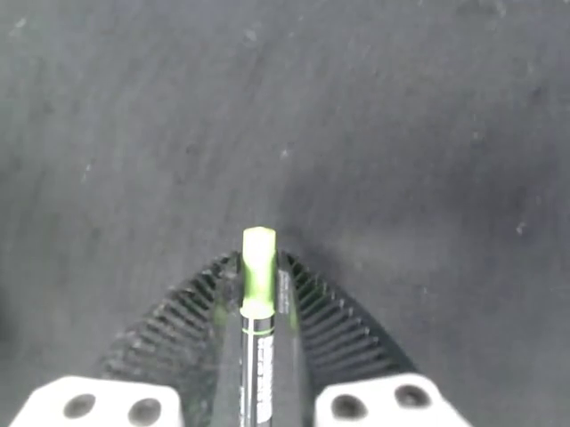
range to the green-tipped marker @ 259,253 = 13 centimetres
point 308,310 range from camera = 10 centimetres
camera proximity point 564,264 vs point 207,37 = point 207,37
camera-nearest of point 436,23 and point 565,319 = point 436,23
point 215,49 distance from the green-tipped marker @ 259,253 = 6 centimetres
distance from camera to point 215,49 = 11 centimetres
